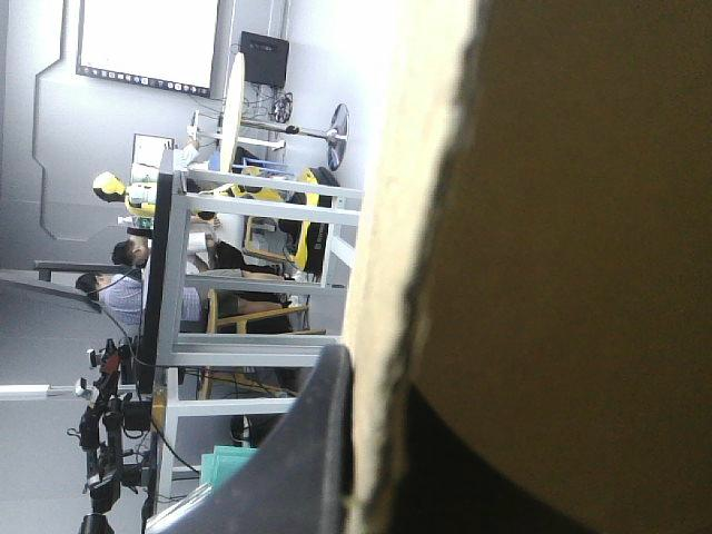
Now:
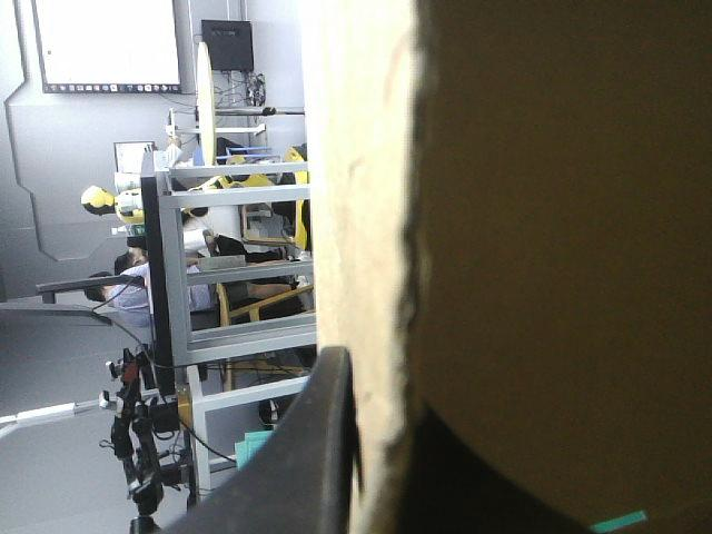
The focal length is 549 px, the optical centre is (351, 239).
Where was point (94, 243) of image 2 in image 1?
[96, 227]
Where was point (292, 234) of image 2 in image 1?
[292, 252]
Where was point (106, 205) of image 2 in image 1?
[116, 193]
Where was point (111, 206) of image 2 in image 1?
[121, 195]
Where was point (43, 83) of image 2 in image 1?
[77, 65]
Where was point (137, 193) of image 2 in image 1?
[150, 186]
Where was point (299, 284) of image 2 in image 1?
[291, 303]
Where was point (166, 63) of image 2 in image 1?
[200, 66]
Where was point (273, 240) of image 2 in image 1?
[272, 256]
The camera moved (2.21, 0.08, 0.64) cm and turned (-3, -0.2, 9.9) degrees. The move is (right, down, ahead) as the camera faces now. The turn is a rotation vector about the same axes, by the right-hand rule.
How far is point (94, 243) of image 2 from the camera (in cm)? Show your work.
Same point in image 1: (96, 227)
Lens distortion: small
Without the rotation = (96, 227) rotated by (3, 0.2, -9.9) degrees = (97, 242)
Disparity in x = 97 - 94 = 3 px, too small to triangulate
Depth by eye ≈ 528.0 cm
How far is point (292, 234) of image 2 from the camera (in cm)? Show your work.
Same point in image 1: (292, 252)
Lens distortion: small
Without the rotation = (292, 252) rotated by (3, 0.2, -9.9) degrees = (295, 233)
Disparity in x = 295 - 292 = 3 px, too small to triangulate
Depth by eye ≈ 376.0 cm
